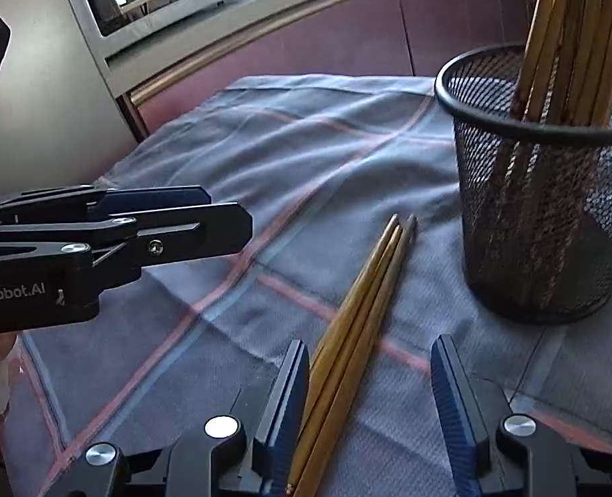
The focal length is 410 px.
Distance of the spot at (70, 233) from the lens?
(1) 22.0 centimetres
(2) 10.8 centimetres
(2)
How much distance separates the camera from the spot at (282, 54)?
(1) 73.6 centimetres
(2) 25.6 centimetres
(3) 43.4 centimetres
(1)
Which is more close to camera, the spot at (219, 67) or the spot at (321, 317)?
(1) the spot at (219, 67)
(2) the spot at (321, 317)
(2)
For the spot at (423, 423) and the spot at (235, 471), whose distance to the camera is larger?
(1) the spot at (423, 423)
(2) the spot at (235, 471)
(1)
